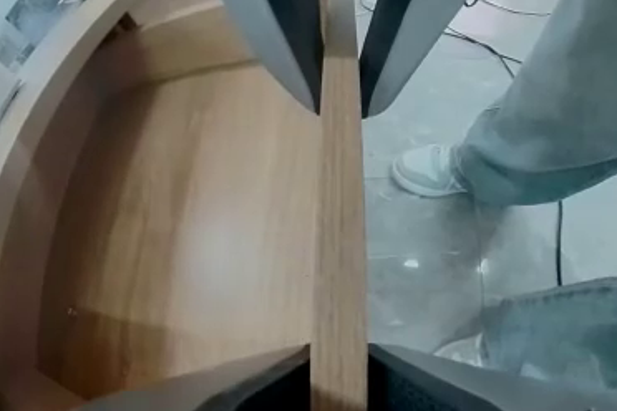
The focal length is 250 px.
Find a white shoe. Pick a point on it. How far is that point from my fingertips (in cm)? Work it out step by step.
Where the fingertips would meet: at (352, 339), depth ≈ 11.0 cm
White shoe: at (425, 171), depth ≈ 48.0 cm
Ahead = object depth − fingertip depth = 48.0 − 11.0 = 37.0 cm
Right of the fingertips ≈ 17.2 cm
Down from the fingertips ≈ -16.0 cm
Total distance = √(ahead² + right² + down²) = √(37.0² + 17.2² + (-16.0)²) = 43.8 cm
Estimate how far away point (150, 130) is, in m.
0.17
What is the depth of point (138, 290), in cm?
14.6
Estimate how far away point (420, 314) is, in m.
0.44
